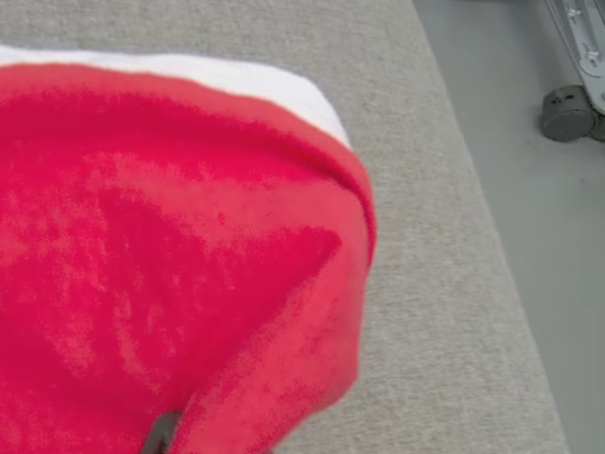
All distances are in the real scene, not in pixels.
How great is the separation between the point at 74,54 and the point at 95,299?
3.52 inches

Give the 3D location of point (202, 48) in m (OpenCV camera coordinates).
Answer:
(-0.033, -0.056, 0.219)

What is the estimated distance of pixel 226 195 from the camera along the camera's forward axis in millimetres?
151

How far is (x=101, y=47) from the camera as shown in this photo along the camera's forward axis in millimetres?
203

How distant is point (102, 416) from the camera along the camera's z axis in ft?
0.42

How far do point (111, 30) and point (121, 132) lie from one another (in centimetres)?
6.6

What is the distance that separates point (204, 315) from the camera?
13.7 centimetres

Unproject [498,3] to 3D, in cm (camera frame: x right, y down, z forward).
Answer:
(23.6, -26.8, 91.7)

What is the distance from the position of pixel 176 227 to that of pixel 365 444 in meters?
0.08

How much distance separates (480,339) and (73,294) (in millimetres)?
128

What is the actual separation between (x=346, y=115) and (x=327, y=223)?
0.08 meters

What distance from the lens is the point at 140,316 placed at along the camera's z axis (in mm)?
136

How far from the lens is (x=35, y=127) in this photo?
0.492 feet

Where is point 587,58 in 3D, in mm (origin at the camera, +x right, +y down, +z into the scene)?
(310, -179, 824)

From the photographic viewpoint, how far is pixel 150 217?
144mm

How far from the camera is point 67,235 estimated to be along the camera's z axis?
140 mm

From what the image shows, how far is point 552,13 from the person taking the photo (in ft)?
2.81

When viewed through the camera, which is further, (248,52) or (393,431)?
(248,52)

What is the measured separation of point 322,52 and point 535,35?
2.443ft
